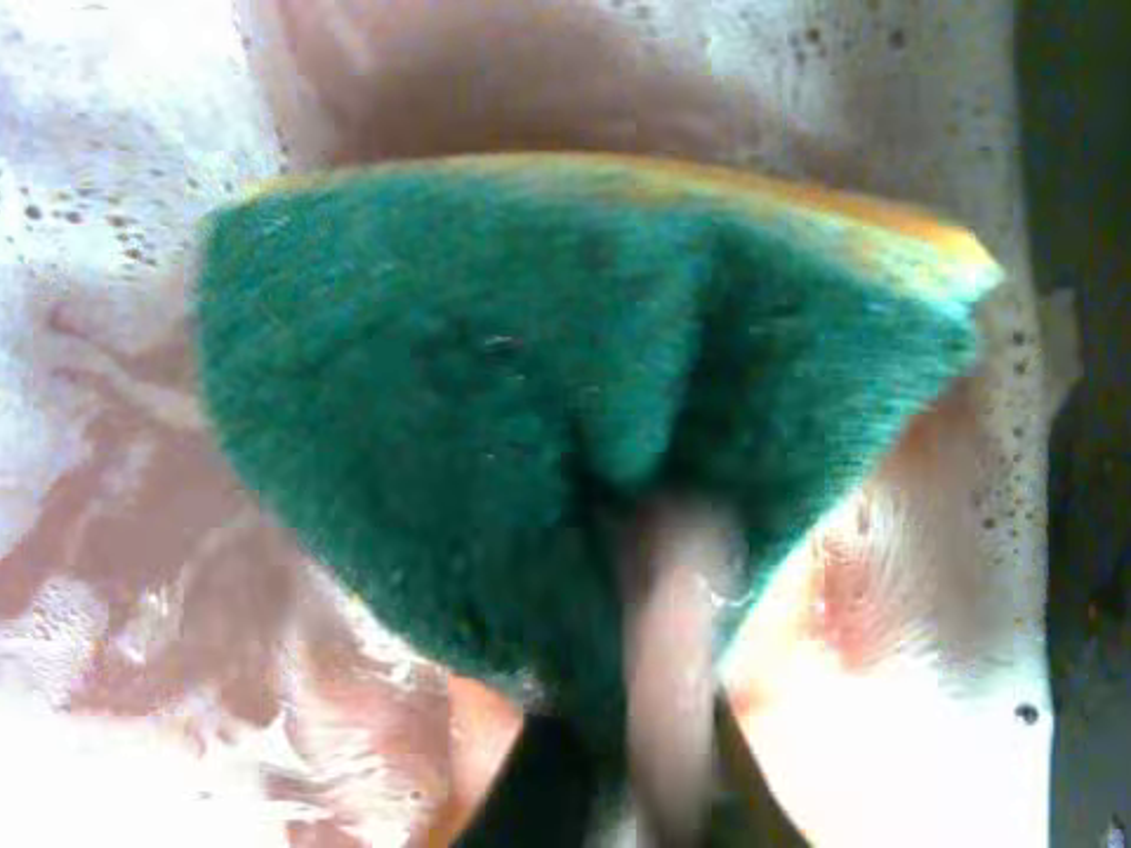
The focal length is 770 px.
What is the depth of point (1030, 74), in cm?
8.0
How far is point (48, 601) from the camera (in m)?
0.094
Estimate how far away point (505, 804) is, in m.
0.061
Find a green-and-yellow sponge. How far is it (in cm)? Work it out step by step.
Position in the image: (590, 399)
Edge pixels: (376, 166), (804, 539)
Size in the image = sqrt((804 - 376)^2 + (539 - 166)^2) = 568 px
Physical size ≈ 6.0 cm
Depth = focal length * physical size / size in the image = 770 * 6.0 / 568 = 8.1 cm
